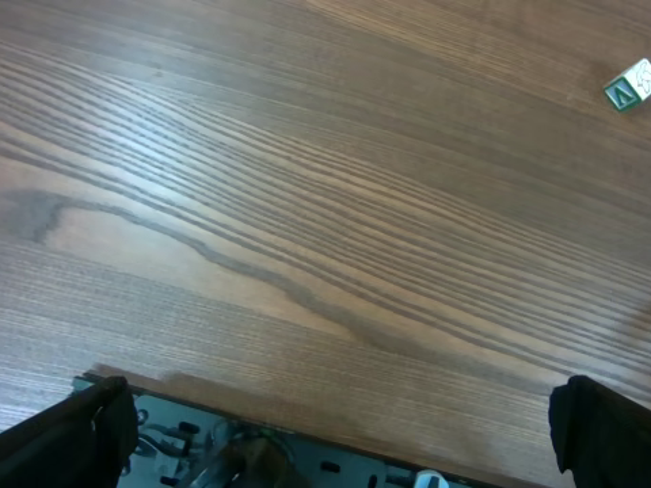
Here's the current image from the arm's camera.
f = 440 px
Checking: how far is the spot at column 648, row 355 from my camera right now?
(1) 2.5 inches
(2) 8.2 inches
(3) 15.0 inches
(4) 4.5 inches
3
Looking at this photo, what's the depth of the spot at column 228, row 160?
(1) 8.4 inches
(2) 4.7 inches
(3) 15.0 inches
3
22 inches — is the spot at column 586, row 373 closer than that to the camera?
(1) Yes
(2) No
1
How far does the spot at column 170, row 301 lie from the point of view of this shot?
(1) 9.0 inches
(2) 14.4 inches
2
